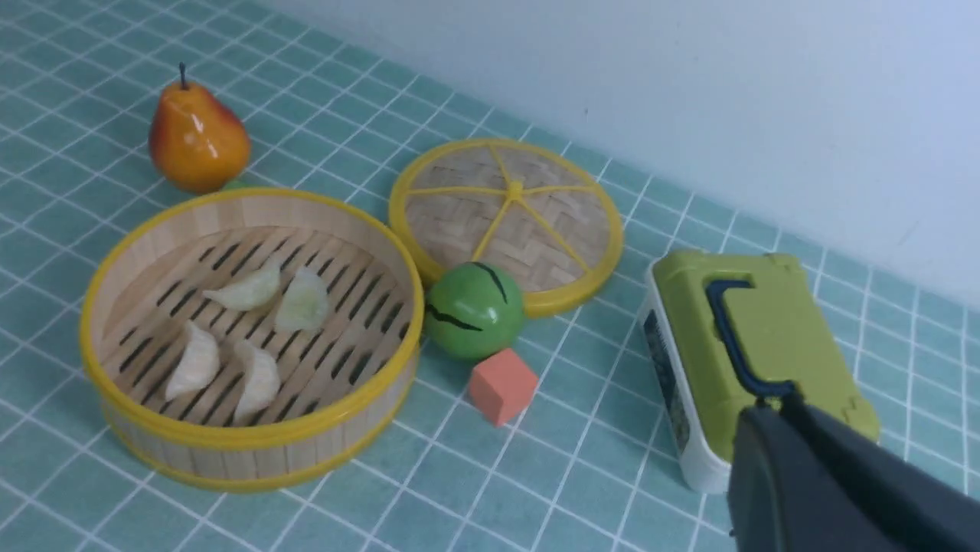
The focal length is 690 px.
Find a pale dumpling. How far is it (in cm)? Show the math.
Location: (263, 382)
Edge pixels: (257, 347), (257, 412)
Apparent size = 412 - 347 = 65 px
Physical size ≈ 4.3 cm
Distance from the camera = focal length · physical size / apparent size = 690 · 4.3 / 65 = 45.6 cm
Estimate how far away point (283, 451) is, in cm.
42.5
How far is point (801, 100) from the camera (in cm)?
62.4
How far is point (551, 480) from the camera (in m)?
0.509
